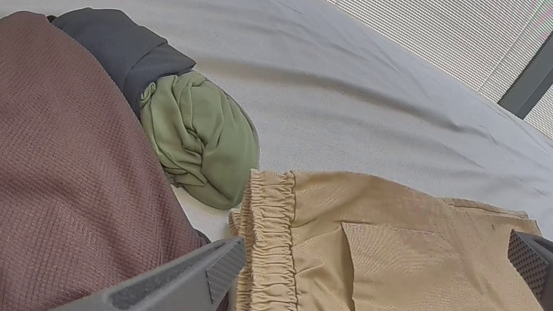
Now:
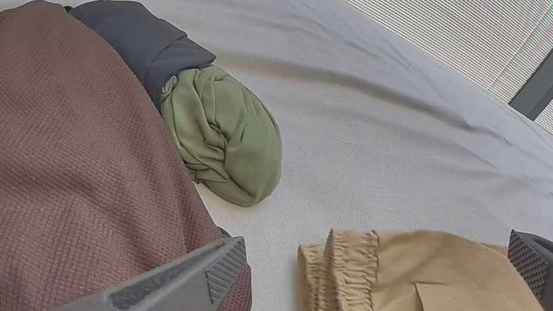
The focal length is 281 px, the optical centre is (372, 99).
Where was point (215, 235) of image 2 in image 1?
[191, 237]
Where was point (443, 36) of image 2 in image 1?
[431, 36]
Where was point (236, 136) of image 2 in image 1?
[213, 140]
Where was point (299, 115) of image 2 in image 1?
[280, 118]
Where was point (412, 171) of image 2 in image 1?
[394, 172]
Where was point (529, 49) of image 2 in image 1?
[517, 48]
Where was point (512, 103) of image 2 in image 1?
[502, 102]
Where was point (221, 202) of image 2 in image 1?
[199, 205]
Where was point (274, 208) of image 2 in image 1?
hidden
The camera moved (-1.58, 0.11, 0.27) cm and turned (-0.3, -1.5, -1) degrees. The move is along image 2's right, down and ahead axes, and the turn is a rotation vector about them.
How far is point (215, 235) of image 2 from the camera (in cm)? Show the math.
In image 1: (191, 237)
Lens distortion: too large to triangulate
Estimated depth ~ 15.8 cm
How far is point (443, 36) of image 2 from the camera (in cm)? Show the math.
In image 1: (431, 36)
Lens distortion: small
Without the rotation = (431, 36) rotated by (0.3, 1.5, 1) degrees = (440, 35)
Disparity in x = 440 - 443 = -3 px, too small to triangulate
Estimated depth ~ 124.4 cm
